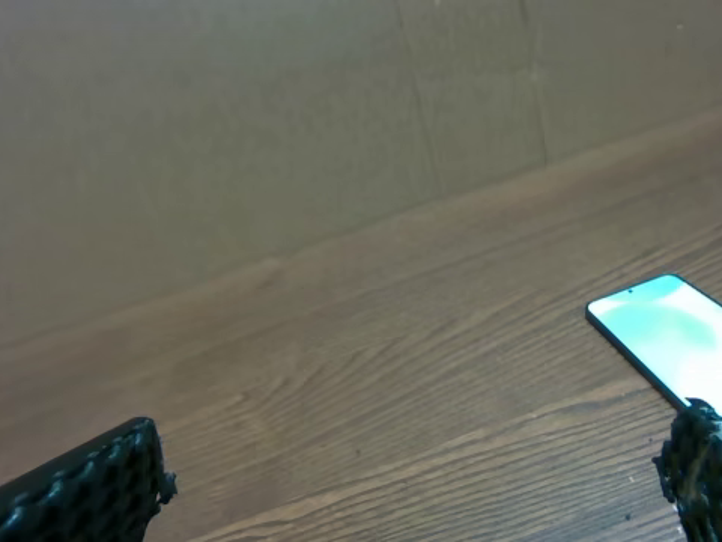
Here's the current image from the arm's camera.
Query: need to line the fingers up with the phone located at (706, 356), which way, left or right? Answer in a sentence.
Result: In the photo, the phone located at (706, 356) is found to the right of the gripper.
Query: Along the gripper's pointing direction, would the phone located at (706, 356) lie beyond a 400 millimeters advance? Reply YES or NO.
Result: NO.
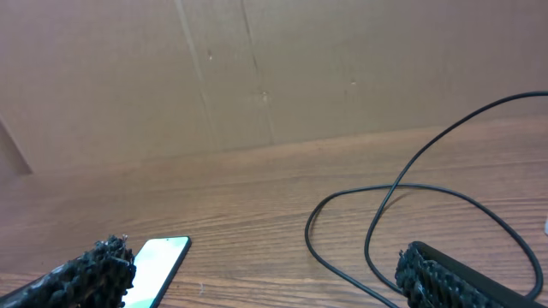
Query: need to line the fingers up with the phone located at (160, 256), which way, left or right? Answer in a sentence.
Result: In the photo, the phone located at (160, 256) is found to the left of the gripper.
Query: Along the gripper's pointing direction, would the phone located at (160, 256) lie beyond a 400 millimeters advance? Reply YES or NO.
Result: NO.
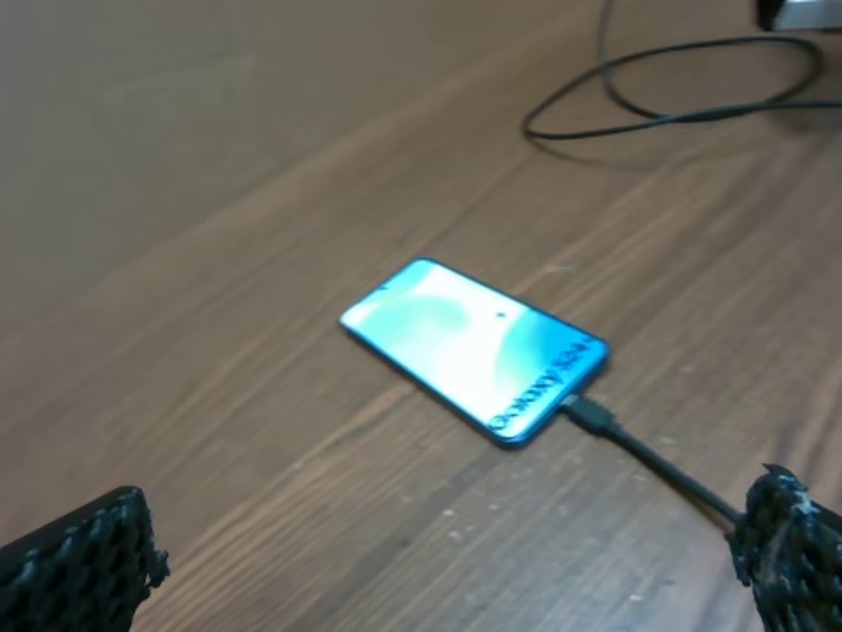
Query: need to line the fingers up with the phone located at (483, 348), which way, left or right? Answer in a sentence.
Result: In the photo, the phone located at (483, 348) is found to the right of the gripper.
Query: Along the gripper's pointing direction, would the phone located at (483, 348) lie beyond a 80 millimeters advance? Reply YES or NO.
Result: YES.
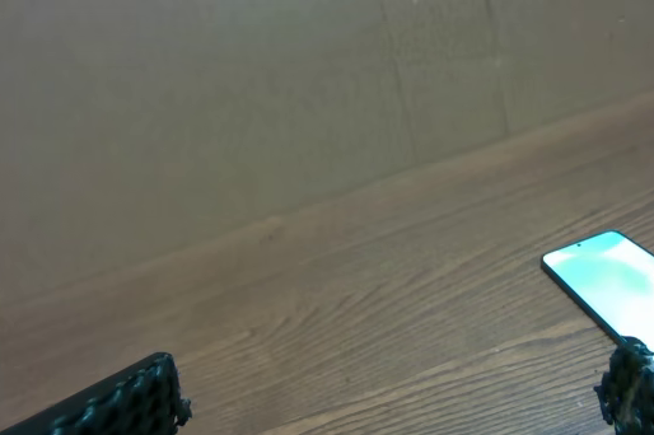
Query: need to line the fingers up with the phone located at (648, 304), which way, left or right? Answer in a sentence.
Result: In the photo, the phone located at (648, 304) is found to the right of the gripper.
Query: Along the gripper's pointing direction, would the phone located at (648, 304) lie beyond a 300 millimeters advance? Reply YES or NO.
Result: NO.
